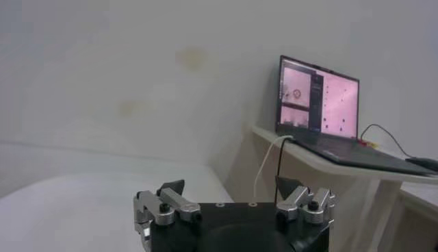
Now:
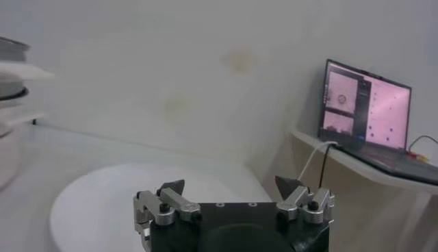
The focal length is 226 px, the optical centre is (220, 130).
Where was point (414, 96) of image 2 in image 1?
[361, 88]
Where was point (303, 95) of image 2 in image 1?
[260, 91]
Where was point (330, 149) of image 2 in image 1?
[285, 143]
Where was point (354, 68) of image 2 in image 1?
[307, 63]
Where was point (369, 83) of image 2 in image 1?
[322, 77]
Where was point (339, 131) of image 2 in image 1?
[295, 124]
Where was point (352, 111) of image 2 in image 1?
[307, 105]
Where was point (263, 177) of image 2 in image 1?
[226, 176]
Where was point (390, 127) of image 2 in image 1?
[342, 117]
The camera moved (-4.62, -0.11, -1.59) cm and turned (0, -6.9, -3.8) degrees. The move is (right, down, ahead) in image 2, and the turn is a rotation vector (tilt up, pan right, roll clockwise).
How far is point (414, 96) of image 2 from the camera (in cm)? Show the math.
Match in image 1: (361, 88)
Lens distortion: small
Without the rotation = (361, 88) rotated by (0, 6.9, 3.8) degrees = (405, 95)
Parallax in x = 405 − 414 = -9 px, too small to triangulate
Depth ≈ 85.3 cm
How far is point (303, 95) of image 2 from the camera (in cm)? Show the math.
Match in image 1: (260, 91)
Lens distortion: small
Without the rotation = (260, 91) rotated by (0, 6.9, 3.8) degrees = (291, 94)
Parallax in x = 291 − 303 = -12 px
Pixels from centre = 291 − 220 = 71 px
Depth = (focal length × move right − pixels from centre × move ahead) / parallax = (226 × (-4.62) − 71 × (-1.59)) / (-12) = (-1044.12 − (-112.89)) / (-12) = -931.23 / (-12) = 77.6 cm
